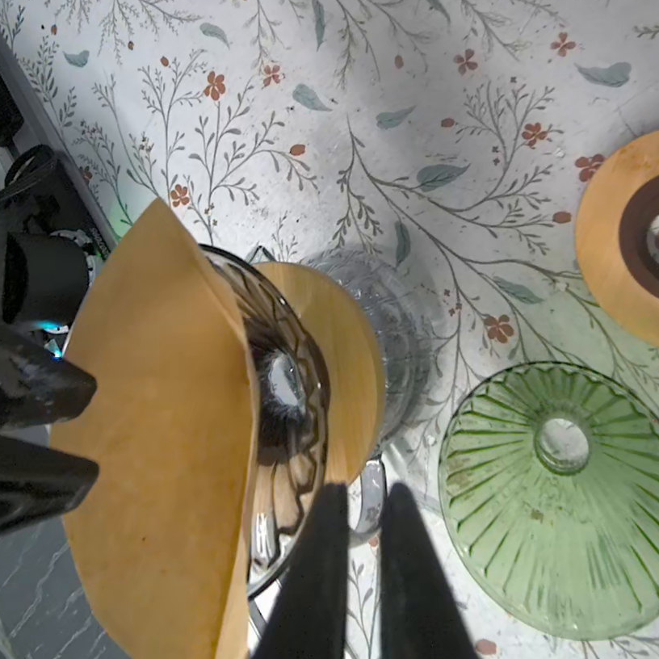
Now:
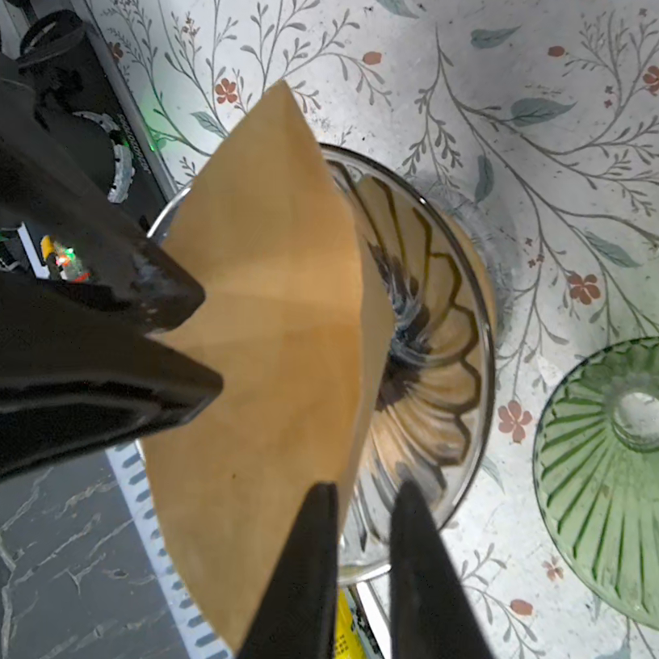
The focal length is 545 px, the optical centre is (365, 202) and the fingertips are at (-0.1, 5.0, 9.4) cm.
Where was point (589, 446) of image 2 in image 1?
[499, 478]
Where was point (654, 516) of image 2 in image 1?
[586, 538]
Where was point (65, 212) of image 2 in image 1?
out of view
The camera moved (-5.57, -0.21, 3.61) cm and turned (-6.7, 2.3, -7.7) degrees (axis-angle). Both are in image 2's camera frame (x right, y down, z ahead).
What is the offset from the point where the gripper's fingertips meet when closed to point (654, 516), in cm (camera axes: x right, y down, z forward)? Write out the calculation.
Match in image 1: (586, 538)
Lens distortion: small
With the camera's turn undone = (586, 538) rotated by (6.7, -2.3, 7.7) degrees = (509, 475)
Disparity in x = 509 − 654 = -145 px
Pixels from centre = 509 − 365 = 144 px
Depth = (focal length × move right − pixels from centre × move ahead) ÷ disparity = (545 × (-5.57) − 144 × 3.61) ÷ (-145) = (-3035.65 − 519.84) ÷ (-145) = -3555.49 ÷ (-145) = 24.5 cm
Right of the camera ≈ 13.0 cm
Down from the camera ≈ 13.2 cm
From the fingertips = (right, down, depth) − fingertips = (13.0, 13.2, 24.5) − (-0.1, 5.0, 9.4) = (13.1, 8.2, 15.1) cm
Between the fingers? no
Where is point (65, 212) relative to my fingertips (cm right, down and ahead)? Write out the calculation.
Match in image 1: out of view, so can't triangulate
Estimated depth ≈ 9.5 cm
Right of the camera = (x − centre x) × depth ÷ focal length = (65 − 365) × 9.5 ÷ 545 = -5.2 cm
Down from the camera = (y − centre y) × depth ÷ focal length = (212 − 202) × 9.5 ÷ 545 = 0.2 cm
From the fingertips = (right, down, depth) − fingertips = (-5.2, 0.2, 9.5) − (-0.1, 5.0, 9.4) = (-5.1, -4.8, 0.1) cm
Between the fingers? no
